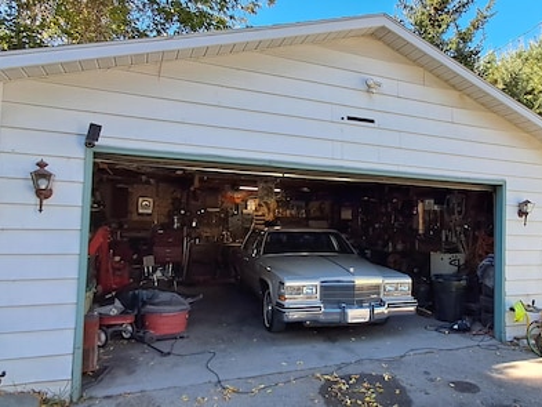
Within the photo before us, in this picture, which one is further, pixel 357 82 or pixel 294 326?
pixel 294 326

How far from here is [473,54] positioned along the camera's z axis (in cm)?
1319

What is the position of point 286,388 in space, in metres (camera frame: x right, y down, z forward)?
(0.16, 1.74, 4.05)

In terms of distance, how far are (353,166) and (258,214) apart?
7.00 m

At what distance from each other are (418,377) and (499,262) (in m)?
2.24

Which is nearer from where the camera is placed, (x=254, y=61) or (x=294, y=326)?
(x=254, y=61)

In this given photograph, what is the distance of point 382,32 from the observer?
5.05 metres

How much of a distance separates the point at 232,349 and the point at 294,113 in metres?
2.87

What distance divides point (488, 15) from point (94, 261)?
1340cm

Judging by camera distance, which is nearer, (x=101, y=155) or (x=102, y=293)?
(x=101, y=155)

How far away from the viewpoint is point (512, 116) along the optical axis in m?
5.40

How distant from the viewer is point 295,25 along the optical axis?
4.49m

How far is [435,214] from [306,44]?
5.11 m

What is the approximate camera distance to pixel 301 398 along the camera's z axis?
12.6ft

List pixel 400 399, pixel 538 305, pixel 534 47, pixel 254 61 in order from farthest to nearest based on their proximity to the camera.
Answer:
pixel 534 47, pixel 538 305, pixel 254 61, pixel 400 399

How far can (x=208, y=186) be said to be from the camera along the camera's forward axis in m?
11.5

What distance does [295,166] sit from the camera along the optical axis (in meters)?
4.72

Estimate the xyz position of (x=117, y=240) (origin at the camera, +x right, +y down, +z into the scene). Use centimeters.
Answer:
(-324, 80, 977)

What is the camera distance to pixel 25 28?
21.3ft

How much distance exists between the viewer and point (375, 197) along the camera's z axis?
1037cm

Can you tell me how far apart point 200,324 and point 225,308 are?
3.75ft

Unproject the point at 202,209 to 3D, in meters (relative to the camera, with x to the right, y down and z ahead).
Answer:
(-1.73, 0.14, 11.43)

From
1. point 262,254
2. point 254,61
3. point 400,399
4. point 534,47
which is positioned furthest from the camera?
point 534,47
